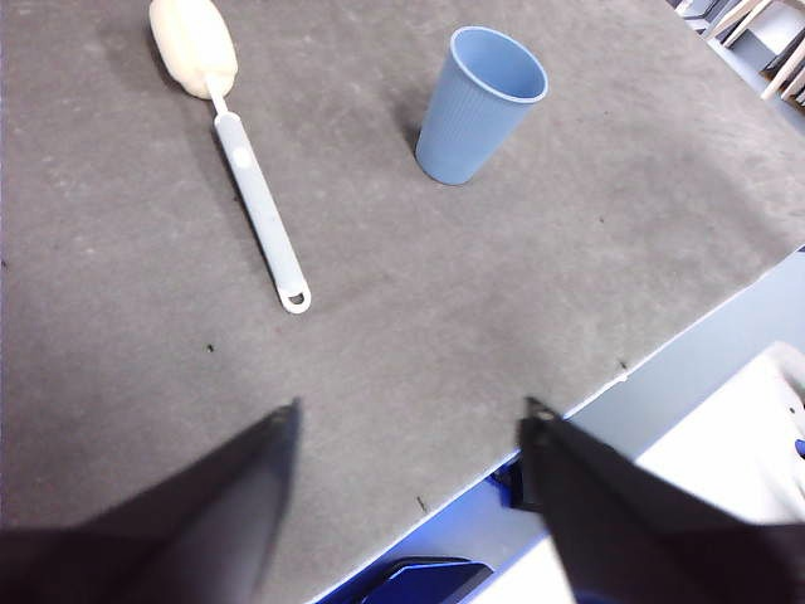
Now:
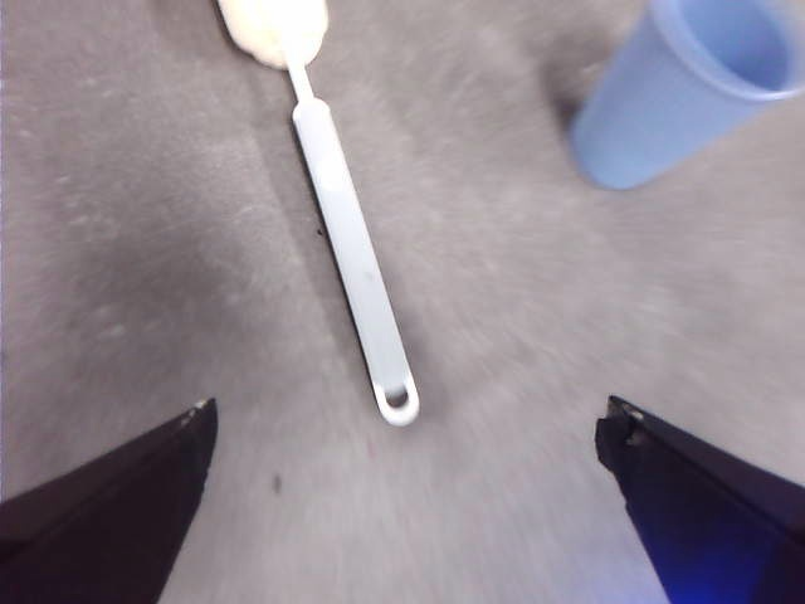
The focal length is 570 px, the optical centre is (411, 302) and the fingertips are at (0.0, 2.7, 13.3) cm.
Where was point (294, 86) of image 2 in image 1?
[215, 105]
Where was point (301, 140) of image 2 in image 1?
[220, 137]
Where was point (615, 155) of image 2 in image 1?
[443, 155]
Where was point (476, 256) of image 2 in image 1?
[350, 218]
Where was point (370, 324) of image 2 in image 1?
[275, 251]
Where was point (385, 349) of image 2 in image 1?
[286, 266]
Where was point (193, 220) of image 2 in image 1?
[142, 188]
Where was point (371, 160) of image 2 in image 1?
[272, 157]
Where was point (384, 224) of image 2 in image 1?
[282, 197]
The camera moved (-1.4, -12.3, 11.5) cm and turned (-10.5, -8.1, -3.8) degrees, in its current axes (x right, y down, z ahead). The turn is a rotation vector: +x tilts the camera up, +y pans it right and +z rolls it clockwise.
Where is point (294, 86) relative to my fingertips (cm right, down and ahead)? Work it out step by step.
In image 1: (215, 105)
Lens distortion: small
With the camera's turn undone = (215, 105) rotated by (10.5, 8.1, 3.8) degrees = (306, -22)
Parallax in y = -22 - 86 = -108 px
Pixels from centre = -22 - 302 = -324 px
Depth = (focal length * move down - pixels from centre * move ahead) / parallax = (570 * (-12.3) - (-324) * 11.5) / (-108) = (-7011 - (-3726)) / (-108) = -3285 / (-108) = 30.4 cm
Right of the camera = (x - centre x) * depth / focal length = (294 - 411) * 30.4 / 570 = -6.2 cm
Down from the camera = (y - centre y) * depth / focal length = (86 - 302) * 30.4 / 570 = -11.5 cm
Offset = (right, down, depth) - fingertips = (-6.2, -11.5, 30.4) - (0.0, 2.7, 13.3) = (-6.2, -14.2, 17.1) cm
Between the fingers? no
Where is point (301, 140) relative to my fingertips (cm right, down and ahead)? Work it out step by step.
In image 1: (220, 137)
Lens distortion: small
With the camera's turn undone = (220, 137) rotated by (10.5, 8.1, 3.8) degrees = (311, 14)
Parallax in y = 14 - 140 = -126 px
Pixels from centre = 14 - 302 = -288 px
Depth = (focal length * move down - pixels from centre * move ahead) / parallax = (570 * (-12.3) - (-288) * 11.5) / (-126) = (-7011 - (-3312)) / (-126) = -3699 / (-126) = 29.4 cm
Right of the camera = (x - centre x) * depth / focal length = (301 - 411) * 29.4 / 570 = -5.7 cm
Down from the camera = (y - centre y) * depth / focal length = (140 - 302) * 29.4 / 570 = -8.4 cm
Offset = (right, down, depth) - fingertips = (-5.7, -8.4, 29.4) - (0.0, 2.7, 13.3) = (-5.7, -11.1, 16.1) cm
Between the fingers? no
